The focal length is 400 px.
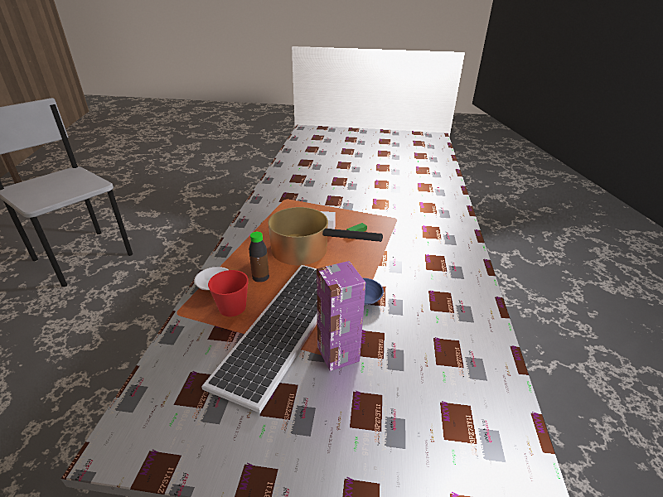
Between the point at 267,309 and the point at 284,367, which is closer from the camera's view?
the point at 284,367

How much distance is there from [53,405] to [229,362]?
123.3 cm

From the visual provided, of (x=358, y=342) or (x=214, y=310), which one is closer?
(x=358, y=342)

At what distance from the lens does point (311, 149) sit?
1.888 meters

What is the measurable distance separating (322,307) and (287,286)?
267mm

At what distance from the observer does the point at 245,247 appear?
3.953 ft

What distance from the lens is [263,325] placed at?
0.917 m

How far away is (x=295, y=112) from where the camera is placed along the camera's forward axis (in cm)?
216.1

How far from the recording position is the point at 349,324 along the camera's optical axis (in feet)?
2.547

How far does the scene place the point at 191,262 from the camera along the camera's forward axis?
7.847 ft

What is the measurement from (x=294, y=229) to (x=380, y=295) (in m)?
0.385

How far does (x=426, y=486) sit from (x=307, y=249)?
63.5 centimetres

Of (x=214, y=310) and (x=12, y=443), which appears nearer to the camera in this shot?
(x=214, y=310)

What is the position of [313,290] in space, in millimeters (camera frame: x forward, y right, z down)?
(1018, -45, 106)

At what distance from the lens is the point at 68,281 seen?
87.76 inches

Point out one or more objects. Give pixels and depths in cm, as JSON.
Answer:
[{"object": "cup", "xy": [227, 286], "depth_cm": 99.1}, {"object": "box", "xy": [340, 314], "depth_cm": 75.1}, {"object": "pot", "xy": [306, 226], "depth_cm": 124.9}, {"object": "keyboard", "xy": [268, 345], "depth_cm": 87.0}]

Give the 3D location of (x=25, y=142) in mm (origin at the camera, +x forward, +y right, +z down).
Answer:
(2144, -1626, -561)

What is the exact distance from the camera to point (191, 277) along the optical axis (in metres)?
2.274
